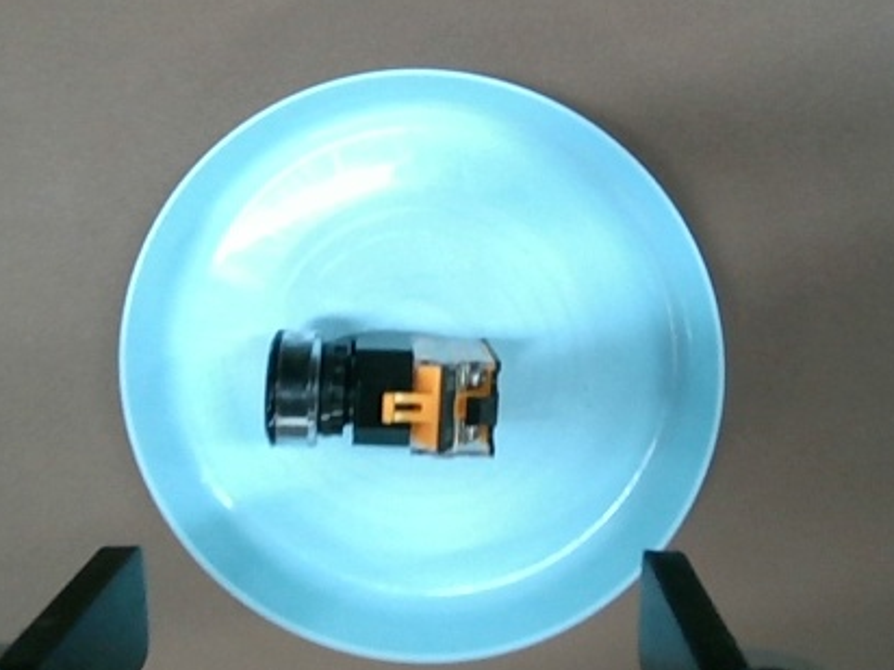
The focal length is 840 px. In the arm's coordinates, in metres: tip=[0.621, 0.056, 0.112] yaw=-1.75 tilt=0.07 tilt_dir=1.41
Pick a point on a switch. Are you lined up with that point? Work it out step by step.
Switch: pixel (382, 397)
Spot straight below the gripper: (429, 465)
Error right in the image: about -0.012 m
Error up in the image: about 0.021 m
Image right, in the arm's axes = (cos(yaw), sin(yaw)) = (cos(-1.75), sin(-1.75)) = (-0.178, -0.984)
Image up, in the arm's axes = (-sin(yaw), cos(yaw)) = (0.984, -0.178)
Move = error right * image right + error up * image up = -0.012 * (-0.178, -0.984) + 0.021 * (0.984, -0.178) = (0.023, 0.008) m
Target = tip + move = (0.621, 0.056) + (0.023, 0.008) = (0.644, 0.064) m
Distance to move = sqrt(0.023^2 + 0.008^2) = 0.024 m
Lined up (within 0.02 m)? 0.024 >= 0.02, so no
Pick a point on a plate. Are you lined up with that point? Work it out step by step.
Plate: pixel (615, 248)
Spot straight below the gripper: (429, 465)
Error right in the image: about 0.057 m
Error up in the image: about 0.061 m
Image right, in the arm's axes = (cos(yaw), sin(yaw)) = (cos(-1.75), sin(-1.75)) = (-0.178, -0.984)
Image up, in the arm's axes = (-sin(yaw), cos(yaw)) = (0.984, -0.178)
Move = error right * image right + error up * image up = 0.057 * (-0.178, -0.984) + 0.061 * (0.984, -0.178) = (0.050, -0.067) m
Target = tip + move = (0.621, 0.056) + (0.050, -0.067) = (0.671, -0.011) m
Distance to move = sqrt(0.050^2 + (-0.067)^2) = 0.084 m
Lined up (within 0.02 m)? 0.084 >= 0.02, so no
